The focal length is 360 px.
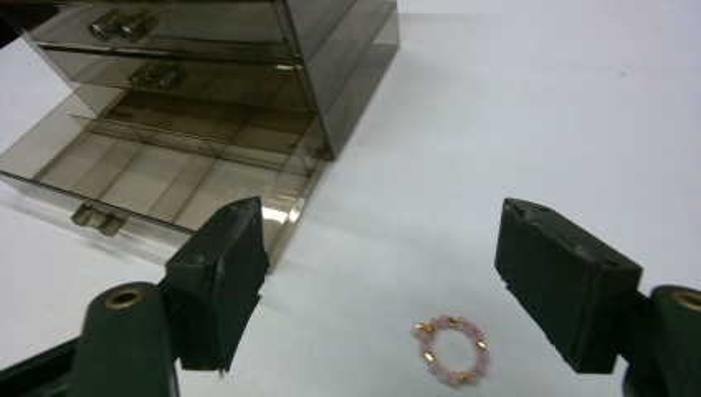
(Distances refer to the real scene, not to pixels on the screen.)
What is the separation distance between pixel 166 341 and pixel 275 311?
0.124 m

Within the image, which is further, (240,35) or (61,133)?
(61,133)

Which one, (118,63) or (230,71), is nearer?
(230,71)

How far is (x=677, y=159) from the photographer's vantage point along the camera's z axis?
18.3cm

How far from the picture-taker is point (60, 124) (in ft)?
0.916

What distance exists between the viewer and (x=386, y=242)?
7.27 inches

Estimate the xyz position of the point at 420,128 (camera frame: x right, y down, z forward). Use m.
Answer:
(0.045, -0.045, 0.230)

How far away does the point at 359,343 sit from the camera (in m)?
0.157

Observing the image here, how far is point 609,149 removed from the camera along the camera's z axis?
7.65 inches

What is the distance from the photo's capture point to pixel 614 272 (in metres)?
0.063

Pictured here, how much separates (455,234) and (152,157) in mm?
219

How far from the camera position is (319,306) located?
170 mm

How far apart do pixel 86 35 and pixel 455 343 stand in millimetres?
275

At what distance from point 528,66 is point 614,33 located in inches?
2.70

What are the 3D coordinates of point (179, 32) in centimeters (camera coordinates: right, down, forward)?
(-9.1, -8.8, 19.0)

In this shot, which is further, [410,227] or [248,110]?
[248,110]

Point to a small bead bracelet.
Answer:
(452, 351)

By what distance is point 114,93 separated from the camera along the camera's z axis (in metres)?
0.297
